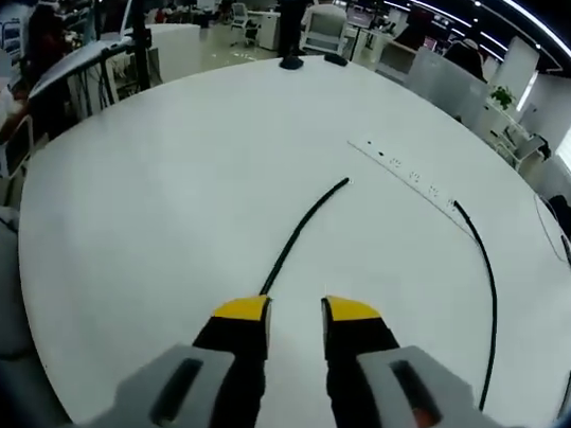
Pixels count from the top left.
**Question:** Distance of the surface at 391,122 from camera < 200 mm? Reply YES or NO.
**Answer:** NO

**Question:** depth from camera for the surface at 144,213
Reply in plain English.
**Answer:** Around 226 mm.

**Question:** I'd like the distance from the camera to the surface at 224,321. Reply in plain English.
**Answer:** Roughly 81 mm from the viewpoint.

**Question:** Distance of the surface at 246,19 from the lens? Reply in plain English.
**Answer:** The depth is 2826 mm.

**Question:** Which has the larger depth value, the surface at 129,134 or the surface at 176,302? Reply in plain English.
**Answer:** The surface at 129,134 is further away.

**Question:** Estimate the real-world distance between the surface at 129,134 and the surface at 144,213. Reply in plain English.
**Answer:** Around 195 mm, point to point.

